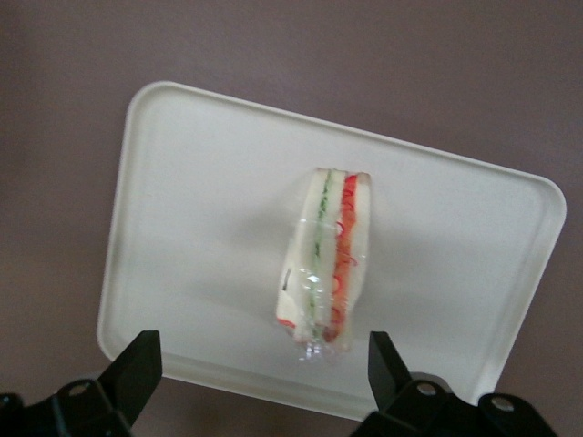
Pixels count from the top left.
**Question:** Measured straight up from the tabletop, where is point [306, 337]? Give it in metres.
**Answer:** 0.085m.

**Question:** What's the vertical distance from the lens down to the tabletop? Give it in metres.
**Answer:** 0.307m.

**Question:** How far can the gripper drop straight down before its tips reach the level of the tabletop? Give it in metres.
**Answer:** 0.158m.

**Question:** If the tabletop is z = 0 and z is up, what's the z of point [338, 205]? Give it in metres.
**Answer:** 0.042m.

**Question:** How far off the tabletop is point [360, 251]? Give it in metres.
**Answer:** 0.054m.

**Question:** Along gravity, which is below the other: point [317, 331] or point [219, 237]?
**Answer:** Point [219, 237].

